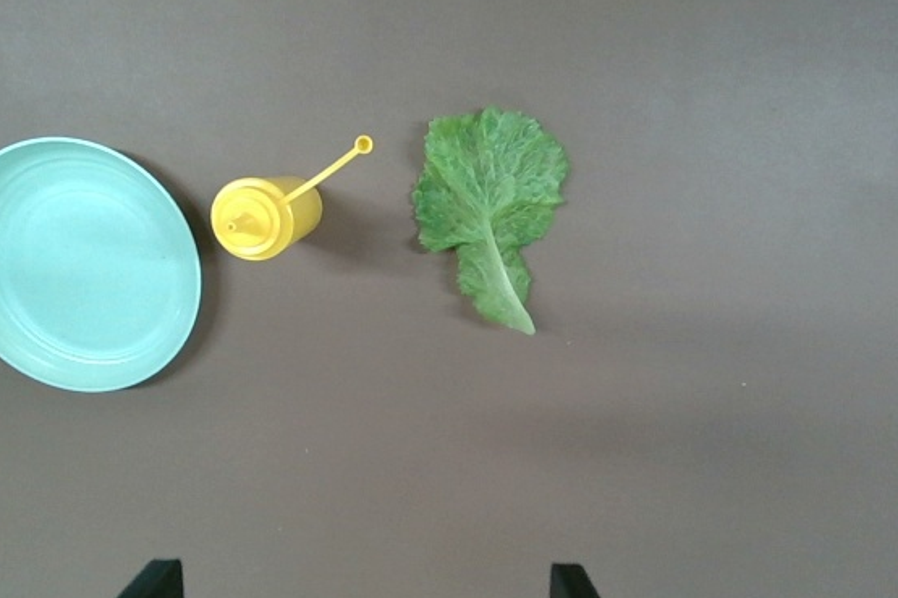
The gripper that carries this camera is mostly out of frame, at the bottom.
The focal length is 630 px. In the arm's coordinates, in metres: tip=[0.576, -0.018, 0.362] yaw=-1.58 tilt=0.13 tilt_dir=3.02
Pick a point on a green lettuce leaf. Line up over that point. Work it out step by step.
Green lettuce leaf: at (486, 194)
Spot straight below the gripper: (401, 317)
Error right in the image ≈ 0.065 m
Error up in the image ≈ 0.098 m
Image right, in the arm's axes = (cos(yaw), sin(yaw)) = (cos(-1.58), sin(-1.58)) = (-0.009, -1.000)
Image up, in the arm's axes = (-sin(yaw), cos(yaw)) = (1.000, -0.009)
Move = error right × image right + error up × image up = 0.065 × (-0.009, -1.000) + 0.098 × (1.000, -0.009) = (0.097, -0.066) m
New position = tip + move = (0.576, -0.018) + (0.097, -0.066) = (0.673, -0.084) m
Length of the move = √(0.097² + (-0.066)²) = 0.117 m
Lined up to begin with (within 0.02 m)? 0.117 ≥ 0.02, so no
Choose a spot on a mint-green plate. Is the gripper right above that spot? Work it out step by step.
Mint-green plate: at (73, 265)
Spot straight below the gripper: (401, 317)
Error right in the image ≈ -0.262 m
Error up in the image ≈ 0.047 m
Image right, in the arm's axes = (cos(yaw), sin(yaw)) = (cos(-1.58), sin(-1.58)) = (-0.009, -1.000)
Image up, in the arm's axes = (-sin(yaw), cos(yaw)) = (1.000, -0.009)
Move = error right × image right + error up × image up = -0.262 × (-0.009, -1.000) + 0.047 × (1.000, -0.009) = (0.049, 0.262) m
New position = tip + move = (0.576, -0.018) + (0.049, 0.262) = (0.625, 0.244) m
Length of the move = √(0.049² + 0.262²) = 0.267 m
Lined up (within 0.02 m)? 0.267 ≥ 0.02, so no
